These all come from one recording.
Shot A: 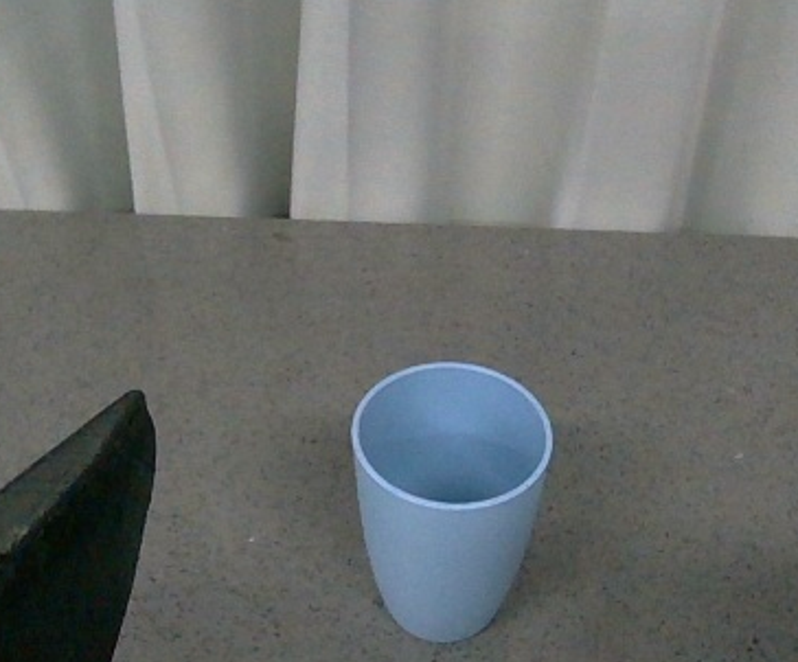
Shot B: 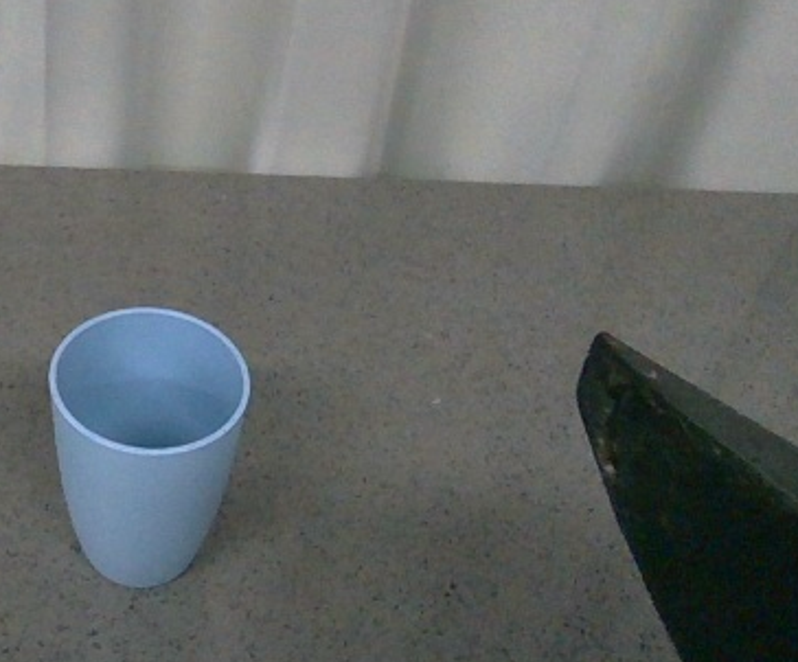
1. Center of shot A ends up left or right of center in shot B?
left
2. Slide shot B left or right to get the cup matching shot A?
right
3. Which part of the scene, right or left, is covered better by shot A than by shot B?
left
